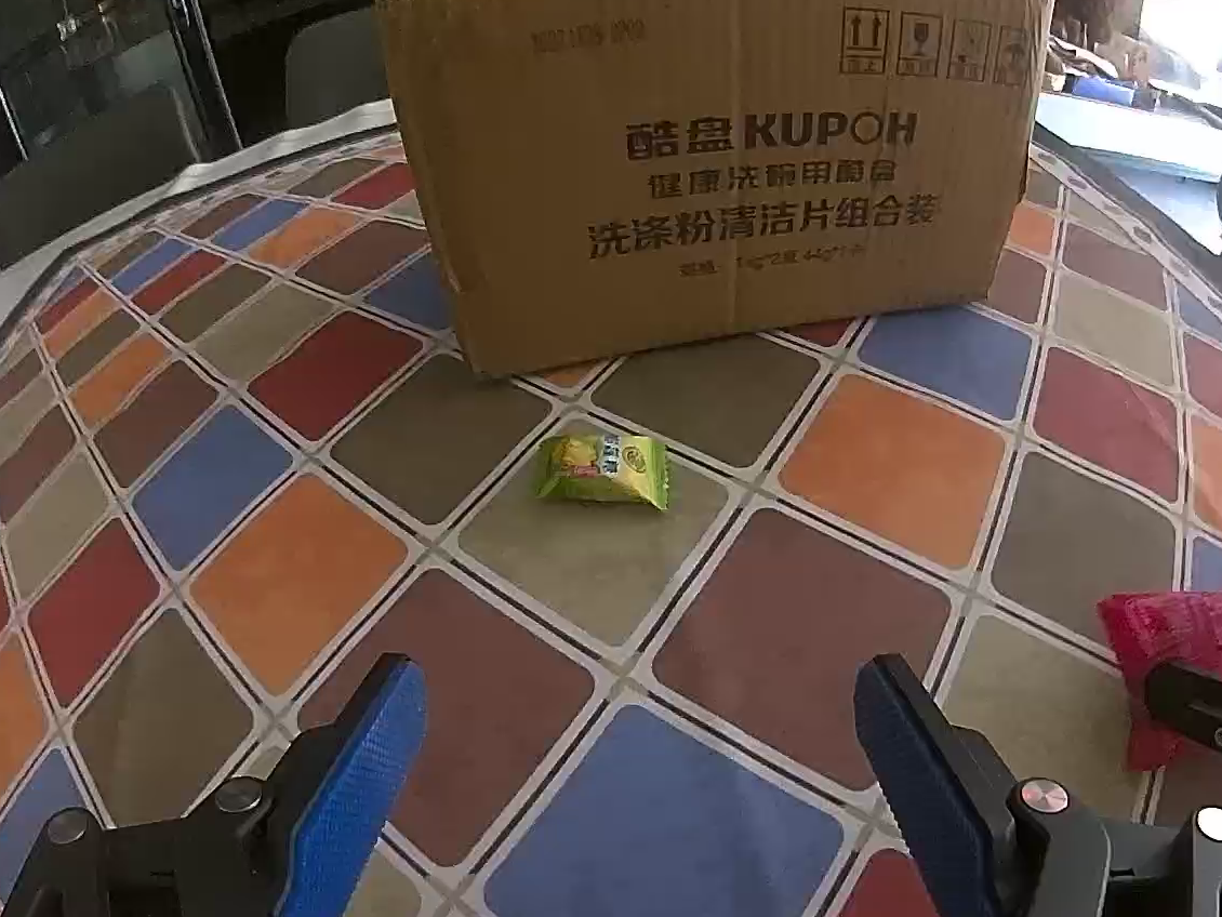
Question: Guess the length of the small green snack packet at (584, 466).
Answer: 0.038 metres

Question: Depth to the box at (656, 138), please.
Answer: 0.185 metres

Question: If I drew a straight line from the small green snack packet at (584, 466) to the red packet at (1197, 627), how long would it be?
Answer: 0.193 metres

